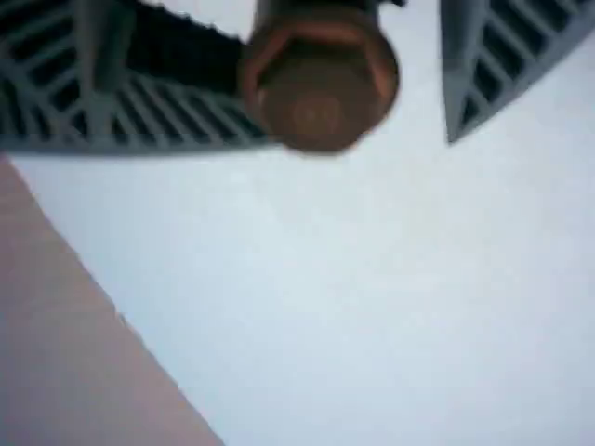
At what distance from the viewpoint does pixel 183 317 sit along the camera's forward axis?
217mm

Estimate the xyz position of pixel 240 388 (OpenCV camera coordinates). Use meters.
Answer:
(-0.028, 0.082, 0.208)

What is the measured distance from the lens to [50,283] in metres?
0.203

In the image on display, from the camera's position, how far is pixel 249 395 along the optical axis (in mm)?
208

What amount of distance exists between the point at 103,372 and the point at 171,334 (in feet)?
0.110

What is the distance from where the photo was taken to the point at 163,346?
0.678 ft

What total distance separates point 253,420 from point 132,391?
58 millimetres

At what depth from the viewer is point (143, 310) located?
212mm

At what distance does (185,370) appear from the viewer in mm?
205

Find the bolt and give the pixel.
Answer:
[321, 88]

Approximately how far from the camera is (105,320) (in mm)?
204

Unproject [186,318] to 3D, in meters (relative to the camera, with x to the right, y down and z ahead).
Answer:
(-0.057, 0.049, 0.218)

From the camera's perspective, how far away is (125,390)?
19.2 cm
